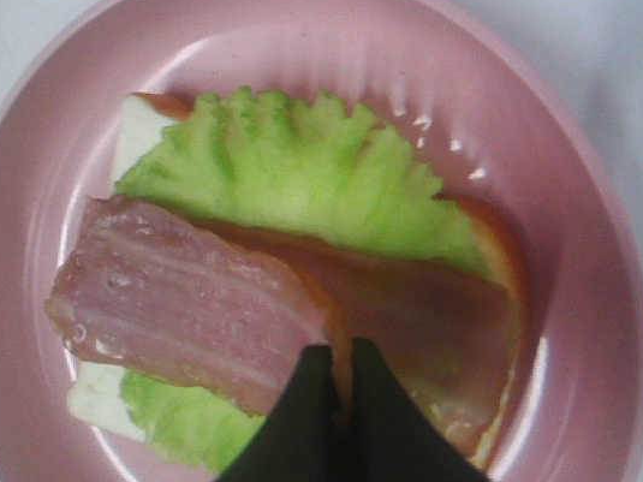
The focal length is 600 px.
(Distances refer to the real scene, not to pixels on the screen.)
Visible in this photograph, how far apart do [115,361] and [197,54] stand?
0.304ft

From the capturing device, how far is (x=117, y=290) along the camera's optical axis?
6.16 inches

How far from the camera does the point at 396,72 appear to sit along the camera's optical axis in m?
0.17

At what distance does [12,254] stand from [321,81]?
0.391ft

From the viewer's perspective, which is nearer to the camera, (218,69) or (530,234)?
(530,234)

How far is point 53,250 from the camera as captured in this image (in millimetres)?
209

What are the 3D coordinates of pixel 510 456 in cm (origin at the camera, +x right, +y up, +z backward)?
(5.3, -6.0, -17.0)

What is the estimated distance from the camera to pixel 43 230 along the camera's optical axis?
20.7 cm

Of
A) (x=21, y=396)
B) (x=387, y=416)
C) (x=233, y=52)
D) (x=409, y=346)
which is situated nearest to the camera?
(x=387, y=416)

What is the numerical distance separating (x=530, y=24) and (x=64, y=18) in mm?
156

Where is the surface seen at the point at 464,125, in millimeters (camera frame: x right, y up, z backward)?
(38, 31, -161)

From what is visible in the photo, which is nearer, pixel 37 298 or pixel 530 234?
pixel 530 234

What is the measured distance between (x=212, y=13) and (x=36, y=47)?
8.2 centimetres

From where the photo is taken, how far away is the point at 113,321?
15.6 cm

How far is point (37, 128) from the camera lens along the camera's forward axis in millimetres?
192

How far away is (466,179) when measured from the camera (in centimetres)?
16.4

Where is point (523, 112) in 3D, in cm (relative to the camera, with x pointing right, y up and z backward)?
(4.9, 3.1, -14.5)

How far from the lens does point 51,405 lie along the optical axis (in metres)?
0.21

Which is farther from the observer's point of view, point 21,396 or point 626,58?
point 21,396

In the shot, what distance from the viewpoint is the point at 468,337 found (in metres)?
0.14

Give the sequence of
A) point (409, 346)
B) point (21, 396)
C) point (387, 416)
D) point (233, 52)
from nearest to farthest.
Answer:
point (387, 416), point (409, 346), point (233, 52), point (21, 396)
